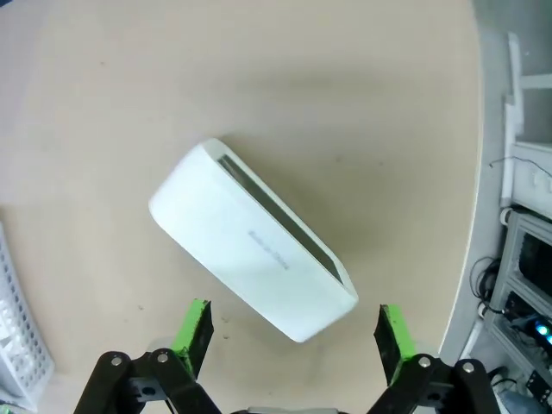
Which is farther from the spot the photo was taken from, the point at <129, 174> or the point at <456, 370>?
the point at <129, 174>
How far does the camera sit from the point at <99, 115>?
22cm
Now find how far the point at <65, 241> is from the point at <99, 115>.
12cm
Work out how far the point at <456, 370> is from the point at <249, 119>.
19cm
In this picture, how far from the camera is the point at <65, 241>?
25cm
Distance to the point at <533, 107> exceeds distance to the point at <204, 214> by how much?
67cm
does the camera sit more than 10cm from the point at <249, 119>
yes
